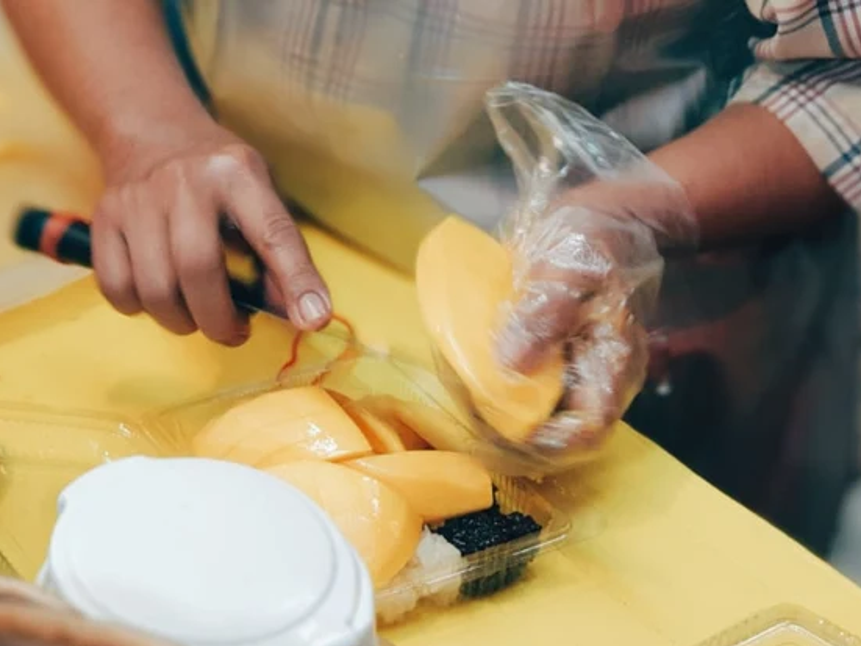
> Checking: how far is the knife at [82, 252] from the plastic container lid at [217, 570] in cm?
43.9
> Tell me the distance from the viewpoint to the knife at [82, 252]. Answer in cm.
103.7
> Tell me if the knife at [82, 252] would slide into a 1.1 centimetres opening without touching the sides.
no
